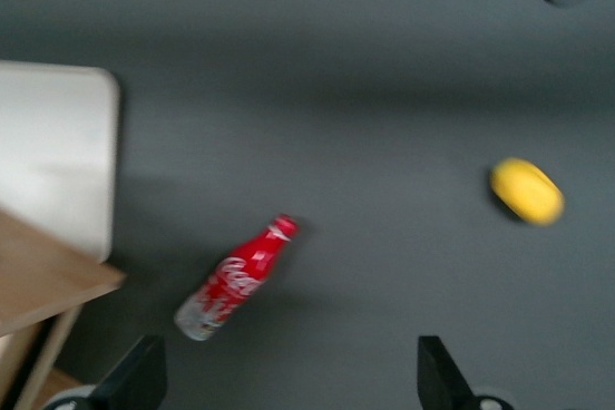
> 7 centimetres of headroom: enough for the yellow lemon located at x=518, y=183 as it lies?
yes
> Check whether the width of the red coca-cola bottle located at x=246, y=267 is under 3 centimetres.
no
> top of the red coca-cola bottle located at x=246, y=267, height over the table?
3.5 centimetres
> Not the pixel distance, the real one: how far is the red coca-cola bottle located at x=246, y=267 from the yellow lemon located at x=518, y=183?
33.2 centimetres
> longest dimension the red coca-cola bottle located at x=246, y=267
19.9 centimetres
